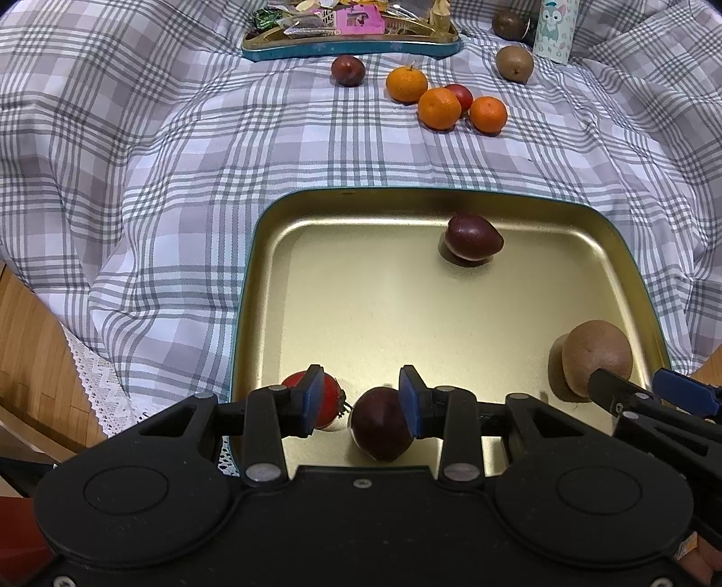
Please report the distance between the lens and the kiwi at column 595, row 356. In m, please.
The kiwi at column 595, row 356 sits about 0.175 meters away.
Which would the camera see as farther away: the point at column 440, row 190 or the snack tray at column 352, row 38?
The snack tray at column 352, row 38, I'd say.
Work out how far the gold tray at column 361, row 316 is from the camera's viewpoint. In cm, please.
Looks like 23.1 centimeters.
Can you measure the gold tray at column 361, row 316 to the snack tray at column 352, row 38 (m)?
Approximately 0.353 meters.
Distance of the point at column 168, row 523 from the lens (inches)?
1.6 inches, roughly.
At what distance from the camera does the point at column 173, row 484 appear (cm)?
Approximately 5.0 centimeters.
